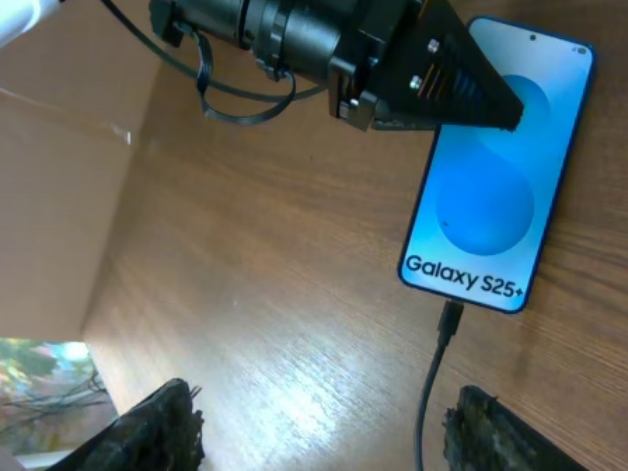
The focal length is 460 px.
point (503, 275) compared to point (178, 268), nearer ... point (503, 275)
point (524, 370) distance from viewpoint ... 0.250m
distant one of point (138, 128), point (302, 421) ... point (138, 128)
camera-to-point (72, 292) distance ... 0.845m
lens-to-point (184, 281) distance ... 0.584m
